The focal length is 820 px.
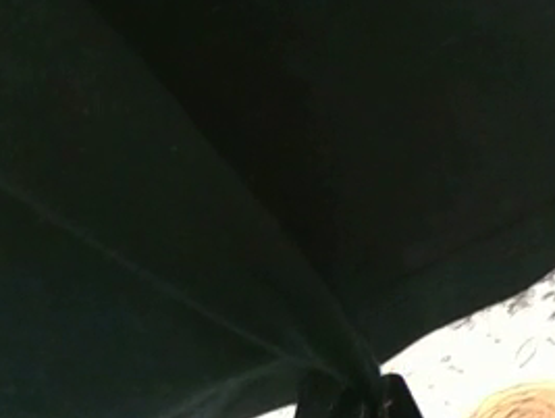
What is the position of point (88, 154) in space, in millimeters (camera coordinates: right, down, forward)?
(-33, -9, 153)

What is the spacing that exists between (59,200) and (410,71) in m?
0.069

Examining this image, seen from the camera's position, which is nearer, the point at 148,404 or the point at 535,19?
the point at 535,19

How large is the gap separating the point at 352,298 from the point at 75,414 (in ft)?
0.219

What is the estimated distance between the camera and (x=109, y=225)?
16.0 centimetres

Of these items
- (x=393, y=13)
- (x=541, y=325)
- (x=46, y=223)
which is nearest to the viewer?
(x=393, y=13)

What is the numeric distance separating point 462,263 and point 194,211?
0.061 meters

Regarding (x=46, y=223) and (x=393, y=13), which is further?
(x=46, y=223)

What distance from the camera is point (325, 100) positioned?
0.155m

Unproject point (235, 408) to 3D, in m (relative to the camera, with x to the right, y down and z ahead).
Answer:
(-0.010, 0.048, 0.198)

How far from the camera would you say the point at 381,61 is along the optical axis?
15.1cm

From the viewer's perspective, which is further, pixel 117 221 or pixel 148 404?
pixel 148 404

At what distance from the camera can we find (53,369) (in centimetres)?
18.0

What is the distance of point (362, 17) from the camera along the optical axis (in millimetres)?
146

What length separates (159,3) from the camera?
0.468ft

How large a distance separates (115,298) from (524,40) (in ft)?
0.318

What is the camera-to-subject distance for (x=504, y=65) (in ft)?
0.501

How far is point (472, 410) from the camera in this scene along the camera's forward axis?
8.20 inches

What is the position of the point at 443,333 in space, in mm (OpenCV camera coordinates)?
(40, 30, 192)

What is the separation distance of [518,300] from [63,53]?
0.371 ft

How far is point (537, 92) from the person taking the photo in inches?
6.14

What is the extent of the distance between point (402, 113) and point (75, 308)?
0.257ft

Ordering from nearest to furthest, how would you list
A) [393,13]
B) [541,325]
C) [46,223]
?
[393,13]
[46,223]
[541,325]
